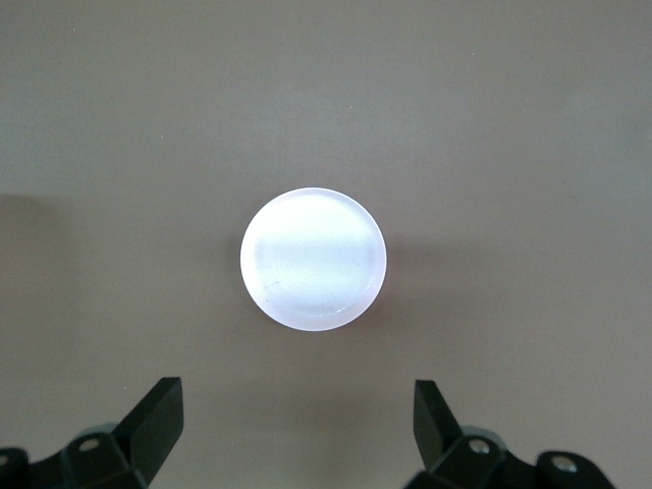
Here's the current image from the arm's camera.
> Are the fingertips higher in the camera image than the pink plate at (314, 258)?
no
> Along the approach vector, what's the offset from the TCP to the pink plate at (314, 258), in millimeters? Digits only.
357
